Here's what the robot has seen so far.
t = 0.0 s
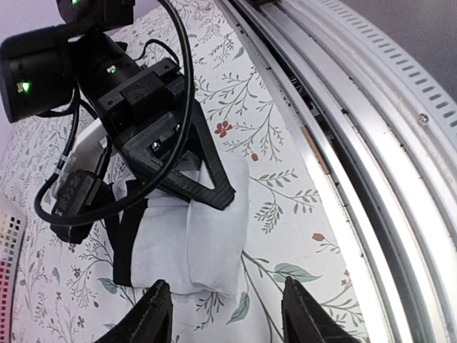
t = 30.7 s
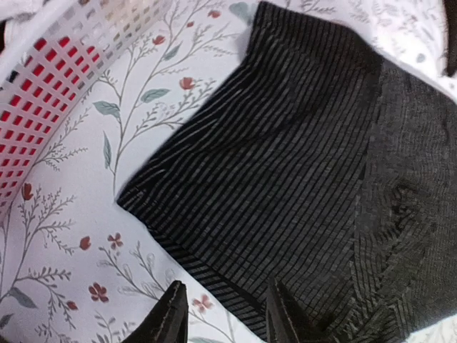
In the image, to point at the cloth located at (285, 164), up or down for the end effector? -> up
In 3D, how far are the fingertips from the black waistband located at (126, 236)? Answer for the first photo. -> 15.2 cm
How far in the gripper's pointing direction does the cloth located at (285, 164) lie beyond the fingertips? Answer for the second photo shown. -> 8.7 cm
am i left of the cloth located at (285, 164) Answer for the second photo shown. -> yes
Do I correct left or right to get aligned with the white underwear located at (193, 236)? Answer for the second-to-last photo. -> left
